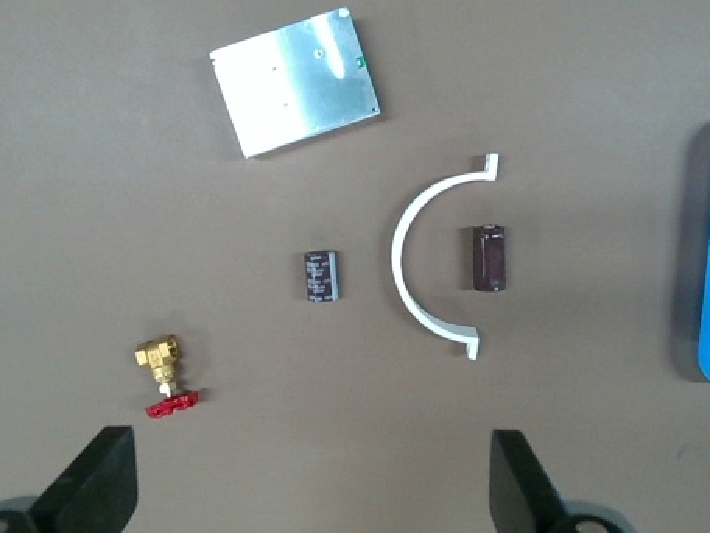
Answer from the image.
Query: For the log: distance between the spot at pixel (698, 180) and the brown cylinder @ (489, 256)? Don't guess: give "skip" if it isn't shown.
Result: 22.3 centimetres
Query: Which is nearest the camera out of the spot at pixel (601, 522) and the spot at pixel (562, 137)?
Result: The spot at pixel (601, 522)
